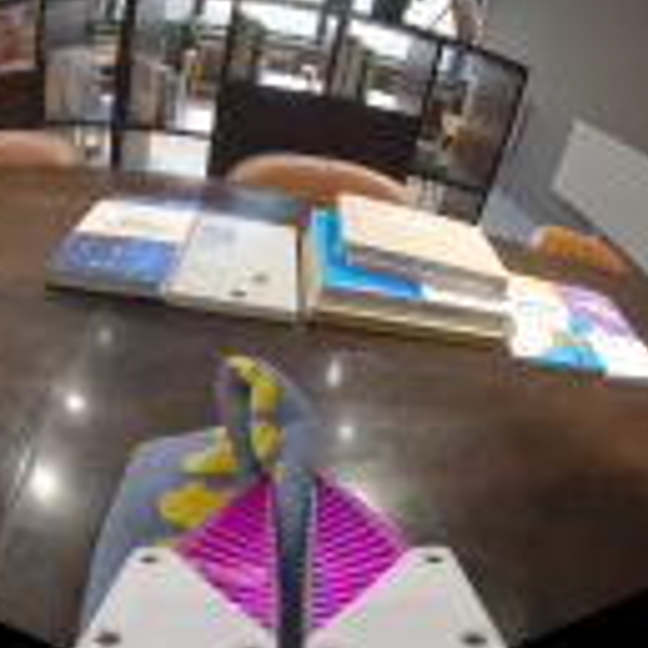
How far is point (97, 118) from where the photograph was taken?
4.610 feet

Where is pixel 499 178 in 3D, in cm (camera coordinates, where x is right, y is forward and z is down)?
(193.4, 432.0, -154.6)

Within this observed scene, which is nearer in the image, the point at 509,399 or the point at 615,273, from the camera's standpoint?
the point at 509,399

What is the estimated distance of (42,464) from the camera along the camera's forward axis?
28.1 centimetres

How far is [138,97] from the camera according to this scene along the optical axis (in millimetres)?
1345

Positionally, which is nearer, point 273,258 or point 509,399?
point 509,399

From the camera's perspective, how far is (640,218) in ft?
7.552

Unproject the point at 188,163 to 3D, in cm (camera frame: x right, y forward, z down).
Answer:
(-98.5, 297.6, -118.2)

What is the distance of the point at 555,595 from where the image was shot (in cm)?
28.4

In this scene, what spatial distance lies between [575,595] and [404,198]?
81.4 centimetres

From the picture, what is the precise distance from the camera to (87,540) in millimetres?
248

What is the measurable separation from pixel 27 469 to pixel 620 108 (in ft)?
12.310

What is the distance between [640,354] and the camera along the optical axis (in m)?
0.621

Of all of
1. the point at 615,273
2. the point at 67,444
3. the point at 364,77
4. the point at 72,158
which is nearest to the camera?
the point at 67,444

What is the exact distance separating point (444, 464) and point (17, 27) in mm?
2127

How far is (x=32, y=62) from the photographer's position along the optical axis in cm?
126.1

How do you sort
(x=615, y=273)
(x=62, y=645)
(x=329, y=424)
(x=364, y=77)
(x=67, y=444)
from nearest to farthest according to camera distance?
1. (x=62, y=645)
2. (x=67, y=444)
3. (x=329, y=424)
4. (x=615, y=273)
5. (x=364, y=77)

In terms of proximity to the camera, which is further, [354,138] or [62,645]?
[354,138]

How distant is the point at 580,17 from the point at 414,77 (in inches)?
112.80

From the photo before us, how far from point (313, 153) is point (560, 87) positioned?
10.410 feet

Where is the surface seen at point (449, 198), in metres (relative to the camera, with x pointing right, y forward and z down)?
(0.610, 1.992, -0.593)

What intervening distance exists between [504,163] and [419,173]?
128.50 inches

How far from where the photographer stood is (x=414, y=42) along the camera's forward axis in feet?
5.041
